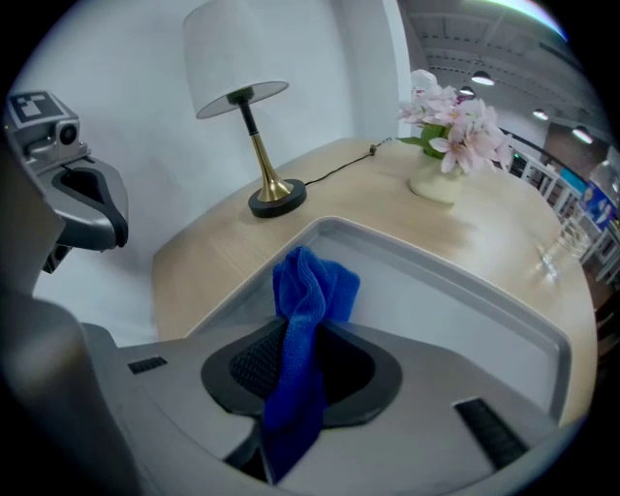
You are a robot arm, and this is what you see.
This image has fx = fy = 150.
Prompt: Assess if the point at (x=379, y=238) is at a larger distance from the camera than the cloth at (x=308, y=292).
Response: Yes

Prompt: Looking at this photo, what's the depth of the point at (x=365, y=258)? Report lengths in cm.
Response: ~16 cm

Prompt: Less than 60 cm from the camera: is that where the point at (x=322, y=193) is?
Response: Yes

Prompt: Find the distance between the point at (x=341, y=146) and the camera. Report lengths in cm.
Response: ~54 cm

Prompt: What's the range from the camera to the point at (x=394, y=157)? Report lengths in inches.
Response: ~15 in

